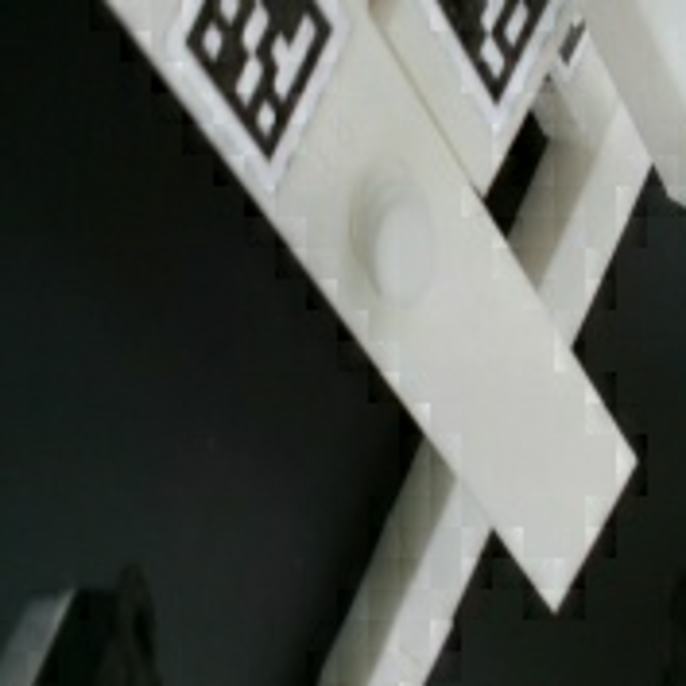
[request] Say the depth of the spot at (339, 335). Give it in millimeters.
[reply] approximately 240 mm
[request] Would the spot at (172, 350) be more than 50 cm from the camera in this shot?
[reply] no
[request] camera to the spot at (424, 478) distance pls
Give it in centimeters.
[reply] approximately 24.6 cm
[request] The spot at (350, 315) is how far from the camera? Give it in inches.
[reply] approximately 5.0 in
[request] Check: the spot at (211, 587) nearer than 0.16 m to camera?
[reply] no
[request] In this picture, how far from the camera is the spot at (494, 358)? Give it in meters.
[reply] approximately 0.137 m
